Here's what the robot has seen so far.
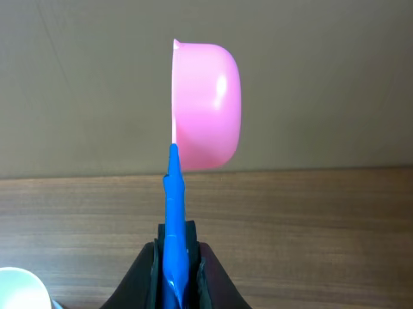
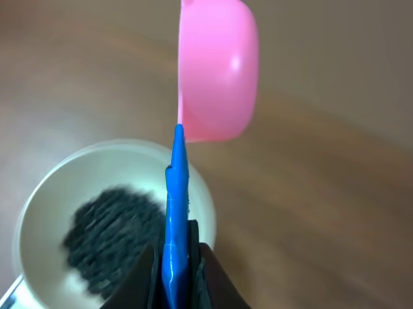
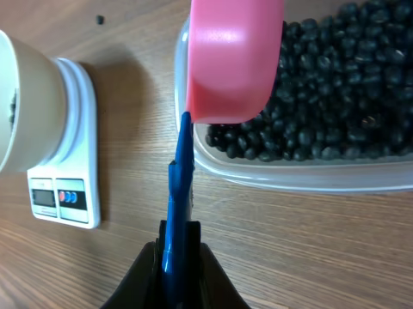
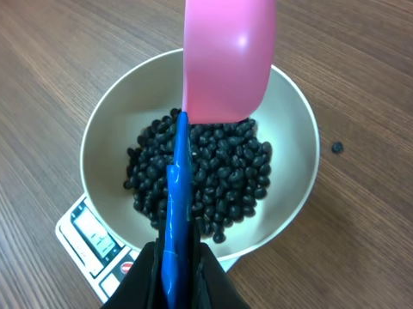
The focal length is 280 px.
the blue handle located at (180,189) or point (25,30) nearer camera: the blue handle located at (180,189)
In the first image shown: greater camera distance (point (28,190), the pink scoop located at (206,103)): point (28,190)
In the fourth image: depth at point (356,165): 283mm
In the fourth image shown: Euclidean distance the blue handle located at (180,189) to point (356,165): 244mm
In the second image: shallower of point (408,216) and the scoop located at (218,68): the scoop located at (218,68)
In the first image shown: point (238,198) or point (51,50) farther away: point (238,198)
